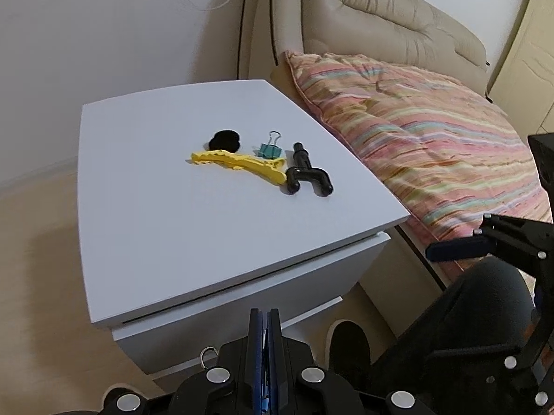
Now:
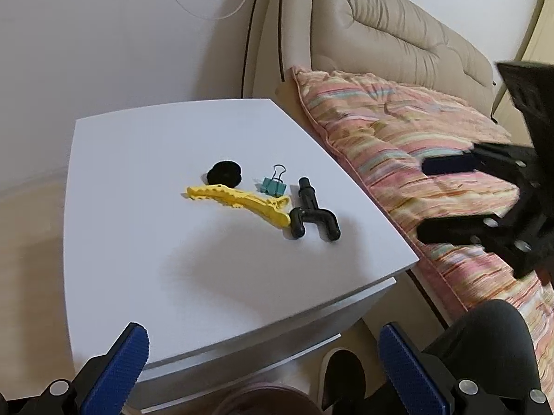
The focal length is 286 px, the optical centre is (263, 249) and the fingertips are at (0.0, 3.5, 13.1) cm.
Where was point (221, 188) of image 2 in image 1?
[222, 153]
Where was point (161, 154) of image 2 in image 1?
[165, 128]
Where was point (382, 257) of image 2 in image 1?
[373, 210]
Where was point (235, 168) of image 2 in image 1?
[235, 136]
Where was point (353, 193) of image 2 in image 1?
[346, 156]
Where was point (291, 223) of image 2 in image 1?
[287, 180]
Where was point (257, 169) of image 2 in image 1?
[255, 138]
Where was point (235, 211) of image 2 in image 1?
[236, 173]
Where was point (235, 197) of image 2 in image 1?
[235, 160]
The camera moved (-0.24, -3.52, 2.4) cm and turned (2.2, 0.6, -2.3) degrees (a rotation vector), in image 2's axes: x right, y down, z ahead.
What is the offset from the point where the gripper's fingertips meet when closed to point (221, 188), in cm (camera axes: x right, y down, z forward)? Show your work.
In image 1: (222, 153)
Lens distortion: too large to triangulate
Depth by eye ≈ 27.9 cm
Right of the camera ≈ -4.2 cm
Down from the camera ≈ -6.1 cm
From the fingertips = (right, down, depth) − fingertips = (-4.2, -6.1, 27.9) − (0.0, 3.5, 13.1) = (-4.2, -9.6, 14.8) cm
Would the fingertips close on that exact spot? no
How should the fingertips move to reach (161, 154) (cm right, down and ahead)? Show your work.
In image 1: (165, 128)
Lens distortion: too large to triangulate
Depth by eye ≈ 31.7 cm
Right of the camera ≈ -12.4 cm
Down from the camera ≈ -11.5 cm
From the fingertips = (right, down, depth) − fingertips = (-12.4, -11.5, 31.7) − (0.0, 3.5, 13.1) = (-12.4, -15.0, 18.6) cm
Would the fingertips close on that exact spot? no
